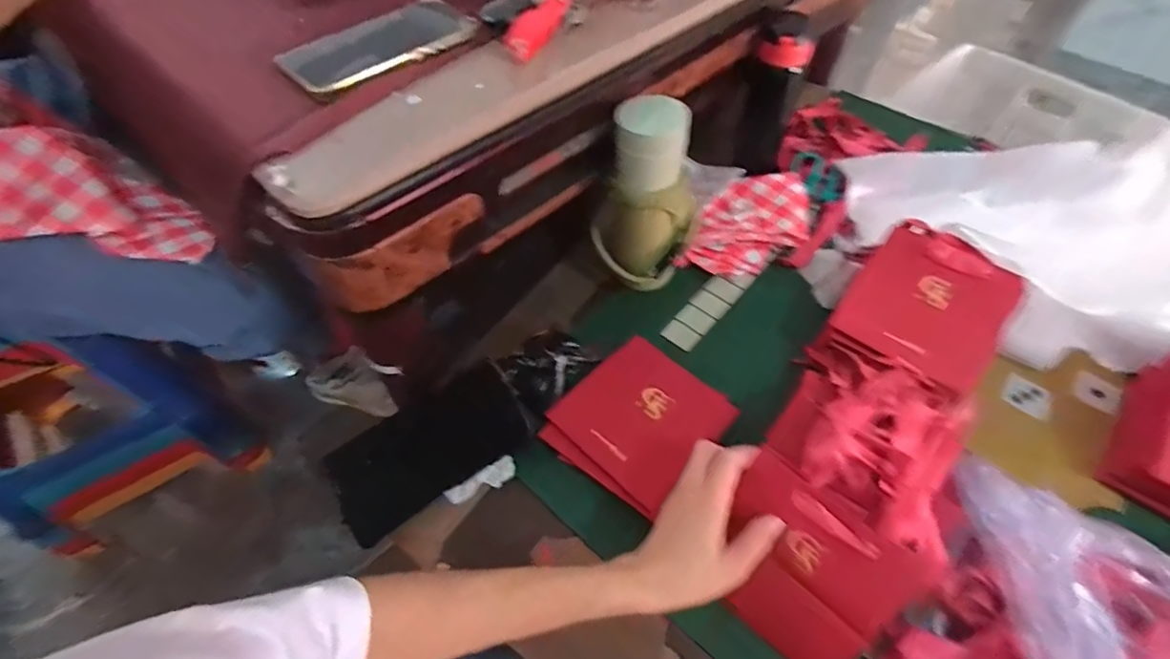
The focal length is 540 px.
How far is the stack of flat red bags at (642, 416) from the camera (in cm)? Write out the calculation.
Opposite edges: (566, 392), (675, 482)
Physical span: about 14.4 cm
Span in pixels = sqrt((675 - 566)^2 + (482 - 392)^2) = 141 px
Distance from the camera = focal length * physical span / span in pixels = 540 * 14.4 / 141 = 55.1 cm
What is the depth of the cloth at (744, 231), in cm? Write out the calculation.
Opposite edges: (678, 266), (802, 181)
Physical span: about 20.0 cm
Span in pixels = sqrt((802 - 678)^2 + (266 - 181)^2) = 150 px
Distance from the camera = focal length * physical span / span in pixels = 540 * 20.0 / 150 = 72.0 cm
